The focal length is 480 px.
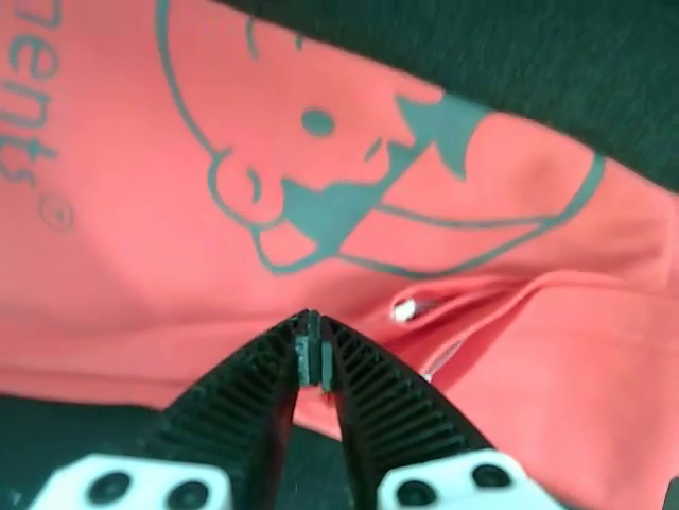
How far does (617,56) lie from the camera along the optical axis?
163mm

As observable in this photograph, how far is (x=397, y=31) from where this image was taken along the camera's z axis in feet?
0.529

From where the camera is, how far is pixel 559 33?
0.530 feet

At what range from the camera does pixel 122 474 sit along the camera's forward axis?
2.97 inches

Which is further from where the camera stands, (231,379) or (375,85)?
(375,85)

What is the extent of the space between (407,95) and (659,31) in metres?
0.087

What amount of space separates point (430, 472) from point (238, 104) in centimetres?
12.9

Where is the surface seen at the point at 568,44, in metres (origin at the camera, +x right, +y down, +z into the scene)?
(0.078, -0.069, 0.162)

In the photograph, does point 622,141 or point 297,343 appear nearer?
point 297,343

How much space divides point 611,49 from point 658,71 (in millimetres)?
19

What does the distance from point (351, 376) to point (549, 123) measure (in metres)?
0.119

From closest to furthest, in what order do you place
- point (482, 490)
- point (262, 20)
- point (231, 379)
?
point (482, 490) < point (231, 379) < point (262, 20)

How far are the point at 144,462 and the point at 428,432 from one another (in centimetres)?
4.8

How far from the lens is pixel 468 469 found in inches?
3.04

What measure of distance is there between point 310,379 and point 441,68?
0.112 metres

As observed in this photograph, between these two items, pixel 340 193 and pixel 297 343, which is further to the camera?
pixel 340 193

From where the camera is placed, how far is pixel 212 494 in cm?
7.3

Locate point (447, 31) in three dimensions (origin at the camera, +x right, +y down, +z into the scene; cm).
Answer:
(3.7, -7.3, 16.1)

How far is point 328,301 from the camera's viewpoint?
16.6cm

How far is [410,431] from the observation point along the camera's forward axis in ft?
0.289

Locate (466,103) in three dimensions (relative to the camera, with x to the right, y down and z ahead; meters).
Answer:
(0.045, -0.050, 0.165)

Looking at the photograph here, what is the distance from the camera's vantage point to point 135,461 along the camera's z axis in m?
0.078

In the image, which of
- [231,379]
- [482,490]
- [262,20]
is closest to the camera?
[482,490]
